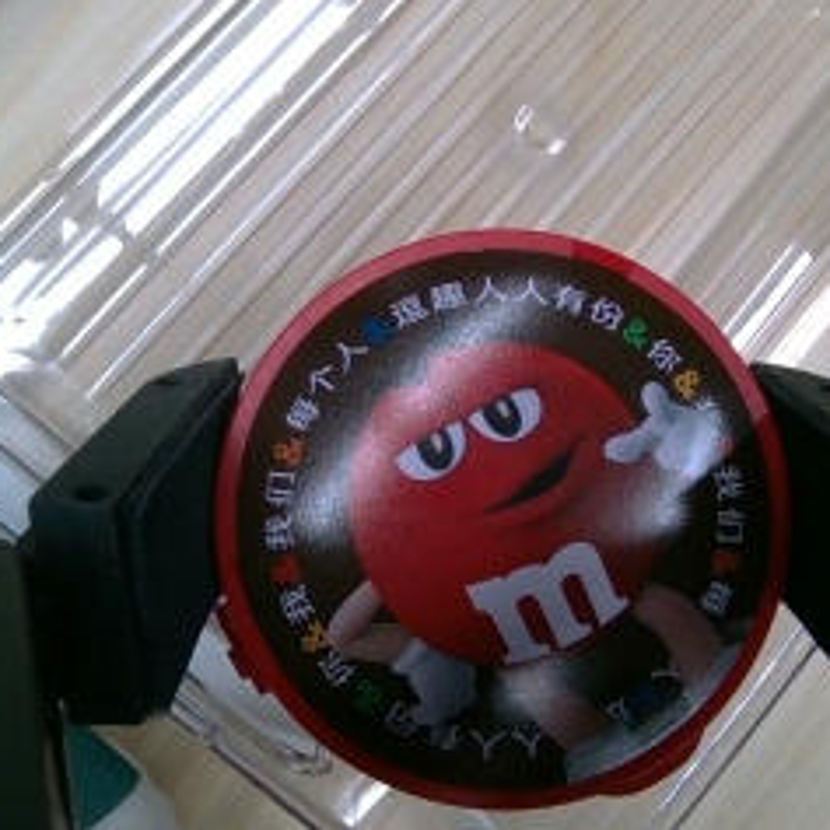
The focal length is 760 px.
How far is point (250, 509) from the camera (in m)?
0.081
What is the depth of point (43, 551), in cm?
6.8
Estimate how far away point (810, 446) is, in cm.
8.7
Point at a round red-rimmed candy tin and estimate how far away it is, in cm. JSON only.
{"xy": [499, 495], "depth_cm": 8.0}
